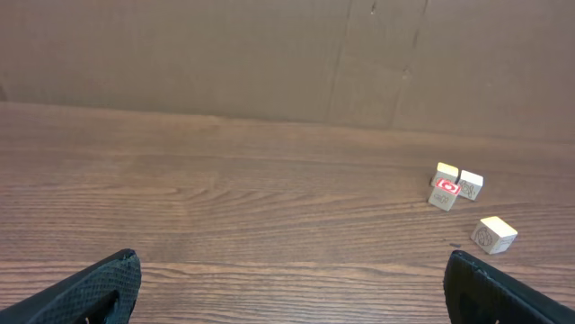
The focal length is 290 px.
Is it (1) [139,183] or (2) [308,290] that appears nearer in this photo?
(2) [308,290]

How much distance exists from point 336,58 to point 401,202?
309mm

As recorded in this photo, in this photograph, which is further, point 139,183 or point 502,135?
point 502,135

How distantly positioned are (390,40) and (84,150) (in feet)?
1.843

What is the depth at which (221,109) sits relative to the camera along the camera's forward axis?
0.607m

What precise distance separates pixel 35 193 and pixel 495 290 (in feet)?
1.464

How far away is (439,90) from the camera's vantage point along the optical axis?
618 millimetres

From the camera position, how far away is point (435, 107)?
2.086ft

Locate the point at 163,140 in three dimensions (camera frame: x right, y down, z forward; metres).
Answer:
(-0.210, -0.037, 0.490)

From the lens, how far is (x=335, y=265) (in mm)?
306

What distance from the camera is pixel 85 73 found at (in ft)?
1.837

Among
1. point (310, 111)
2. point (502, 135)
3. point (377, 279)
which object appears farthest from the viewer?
point (502, 135)

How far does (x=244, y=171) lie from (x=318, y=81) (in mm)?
265

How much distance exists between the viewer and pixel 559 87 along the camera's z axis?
63.4 centimetres

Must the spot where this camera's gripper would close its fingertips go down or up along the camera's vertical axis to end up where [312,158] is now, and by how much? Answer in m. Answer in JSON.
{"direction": "up", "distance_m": 0.040}

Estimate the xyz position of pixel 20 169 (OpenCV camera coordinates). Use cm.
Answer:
(-35.4, 0.9, 38.1)

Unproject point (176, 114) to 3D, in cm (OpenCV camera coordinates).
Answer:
(-22.5, -9.7, 58.5)

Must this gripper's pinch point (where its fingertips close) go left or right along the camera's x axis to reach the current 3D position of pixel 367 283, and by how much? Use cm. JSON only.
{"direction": "right", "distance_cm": 8.1}

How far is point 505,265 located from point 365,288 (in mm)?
181

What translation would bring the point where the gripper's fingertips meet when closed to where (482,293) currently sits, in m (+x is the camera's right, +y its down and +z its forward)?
(0.049, -0.001, -0.023)

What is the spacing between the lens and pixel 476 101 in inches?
25.04

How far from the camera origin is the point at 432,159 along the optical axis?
1.783ft

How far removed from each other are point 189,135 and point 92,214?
222 mm

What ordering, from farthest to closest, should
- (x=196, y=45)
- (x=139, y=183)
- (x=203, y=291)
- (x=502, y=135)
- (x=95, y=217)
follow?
(x=502, y=135) → (x=196, y=45) → (x=139, y=183) → (x=95, y=217) → (x=203, y=291)

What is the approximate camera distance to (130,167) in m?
0.413

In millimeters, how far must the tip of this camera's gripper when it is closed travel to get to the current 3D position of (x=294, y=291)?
199
